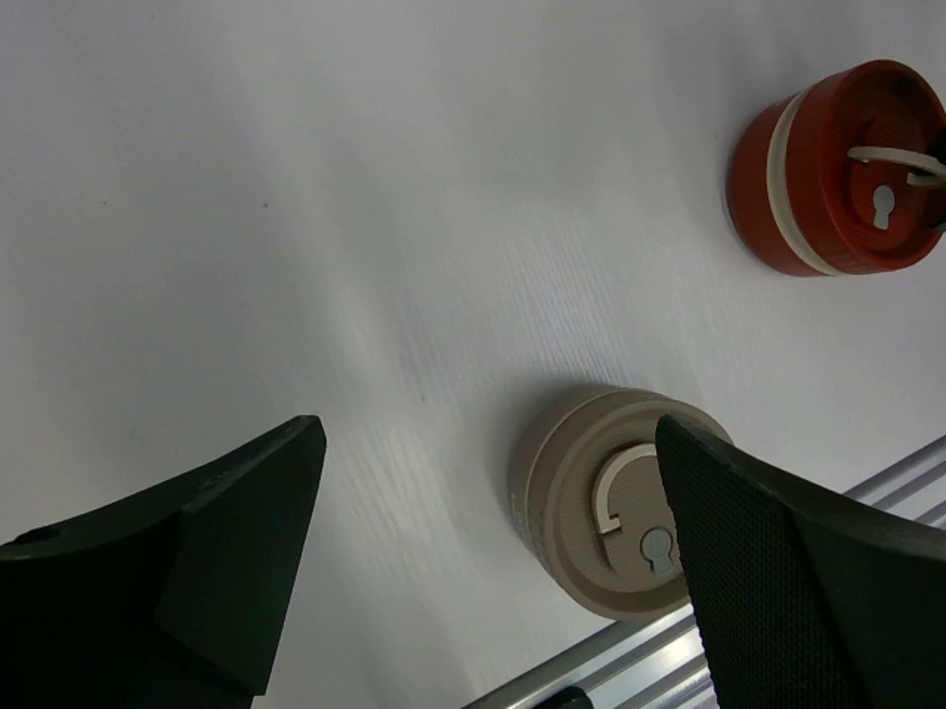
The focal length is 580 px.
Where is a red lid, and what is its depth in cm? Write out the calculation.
Pixel: (881, 104)
Opposite edges: (866, 64), (866, 272)
Size in the image = 272 - 64 = 208 px
Physical size ≈ 11.1 cm
Depth = focal length · physical size / size in the image = 580 · 11.1 / 208 = 31.0 cm
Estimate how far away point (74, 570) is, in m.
0.062
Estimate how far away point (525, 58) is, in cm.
31.9
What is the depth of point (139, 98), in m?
0.267
